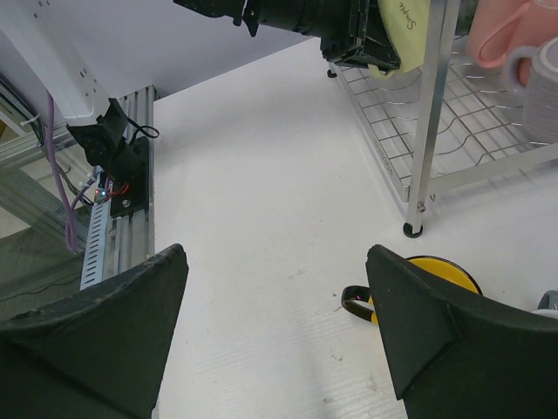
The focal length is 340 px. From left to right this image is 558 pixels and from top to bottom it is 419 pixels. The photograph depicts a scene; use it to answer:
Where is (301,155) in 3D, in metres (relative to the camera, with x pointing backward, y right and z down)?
(-0.558, 0.034, -0.092)

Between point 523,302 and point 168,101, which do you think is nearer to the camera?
point 523,302

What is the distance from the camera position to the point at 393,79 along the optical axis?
1.995 feet

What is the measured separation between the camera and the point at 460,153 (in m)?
0.478

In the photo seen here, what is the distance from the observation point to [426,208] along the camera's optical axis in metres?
0.440

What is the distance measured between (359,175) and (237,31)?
524mm

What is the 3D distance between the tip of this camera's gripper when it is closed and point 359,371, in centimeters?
26.2

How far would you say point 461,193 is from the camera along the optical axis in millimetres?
441

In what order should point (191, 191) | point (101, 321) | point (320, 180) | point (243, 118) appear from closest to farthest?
point (101, 321) < point (320, 180) < point (191, 191) < point (243, 118)

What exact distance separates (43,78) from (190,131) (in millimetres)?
266

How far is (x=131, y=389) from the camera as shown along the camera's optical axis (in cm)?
9.4

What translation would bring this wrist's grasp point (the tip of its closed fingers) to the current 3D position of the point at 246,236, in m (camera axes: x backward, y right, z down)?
(-0.341, -0.048, 0.018)

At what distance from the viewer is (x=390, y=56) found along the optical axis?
1.481 ft

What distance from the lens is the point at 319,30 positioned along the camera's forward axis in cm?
41.3

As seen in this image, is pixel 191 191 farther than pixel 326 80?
No

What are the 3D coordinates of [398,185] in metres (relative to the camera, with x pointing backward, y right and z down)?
(-0.408, 0.143, -0.032)

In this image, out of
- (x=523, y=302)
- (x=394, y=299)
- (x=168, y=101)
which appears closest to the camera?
(x=394, y=299)

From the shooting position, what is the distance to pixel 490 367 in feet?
0.208

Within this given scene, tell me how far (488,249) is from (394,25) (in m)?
0.303

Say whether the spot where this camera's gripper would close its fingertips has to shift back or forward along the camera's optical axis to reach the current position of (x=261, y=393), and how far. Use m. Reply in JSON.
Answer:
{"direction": "forward", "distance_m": 0.212}

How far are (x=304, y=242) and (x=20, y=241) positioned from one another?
4.976ft

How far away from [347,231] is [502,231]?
0.182 metres

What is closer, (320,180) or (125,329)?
(125,329)

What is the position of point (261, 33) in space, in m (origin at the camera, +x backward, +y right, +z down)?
(-0.814, -0.046, -0.430)

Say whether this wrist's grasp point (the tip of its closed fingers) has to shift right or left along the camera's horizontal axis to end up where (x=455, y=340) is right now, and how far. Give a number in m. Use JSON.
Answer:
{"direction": "right", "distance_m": 0.041}

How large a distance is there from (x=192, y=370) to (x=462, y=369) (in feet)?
1.261

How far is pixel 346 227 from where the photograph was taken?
1.494 feet
